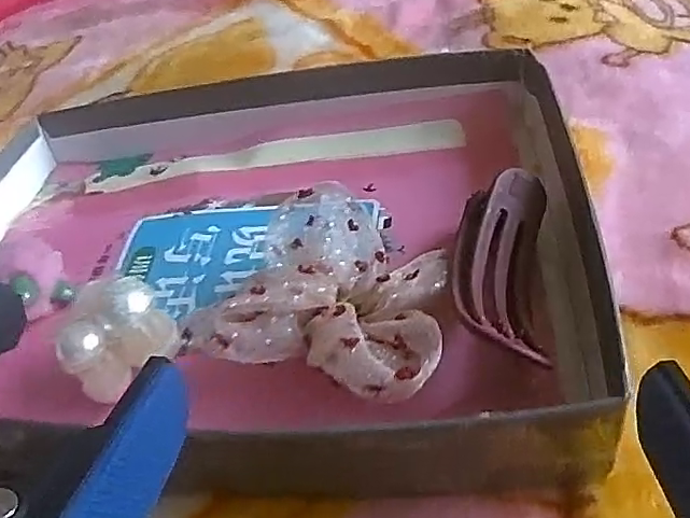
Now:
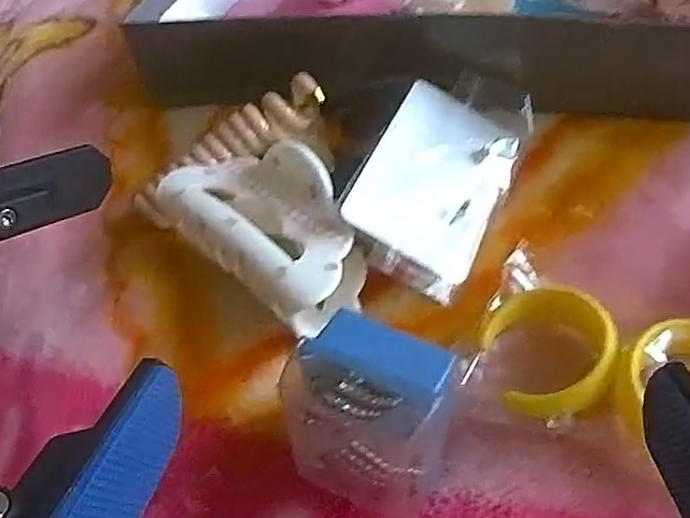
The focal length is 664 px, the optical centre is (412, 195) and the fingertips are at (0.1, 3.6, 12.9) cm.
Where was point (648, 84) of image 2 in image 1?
[291, 475]
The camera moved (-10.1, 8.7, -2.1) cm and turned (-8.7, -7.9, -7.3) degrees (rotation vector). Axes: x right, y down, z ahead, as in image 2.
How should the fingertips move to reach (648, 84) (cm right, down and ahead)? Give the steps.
In image 1: (291, 475)
Lens distortion: too large to triangulate
Depth ≈ 21.3 cm
Right of the camera ≈ 8.0 cm
Down from the camera ≈ -3.8 cm
From the fingertips = (right, down, depth) - fingertips = (8.0, -3.8, 21.3) - (0.1, 3.6, 12.9) = (7.9, -7.4, 8.4) cm
Would closing now pinch that exact spot? no
